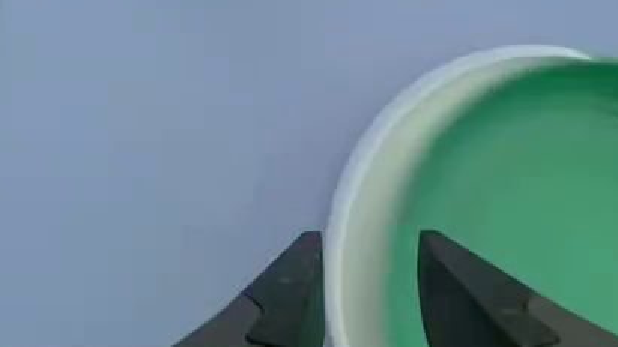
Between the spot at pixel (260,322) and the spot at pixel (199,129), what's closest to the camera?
the spot at pixel (260,322)
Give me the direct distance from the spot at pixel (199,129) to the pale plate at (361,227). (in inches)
4.1 inches
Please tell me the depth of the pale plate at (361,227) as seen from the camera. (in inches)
10.2 inches
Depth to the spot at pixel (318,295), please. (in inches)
3.2 inches
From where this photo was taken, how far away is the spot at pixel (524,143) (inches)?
10.4 inches
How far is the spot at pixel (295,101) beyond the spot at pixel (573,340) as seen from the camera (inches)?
8.7 inches
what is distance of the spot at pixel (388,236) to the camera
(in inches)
10.1 inches
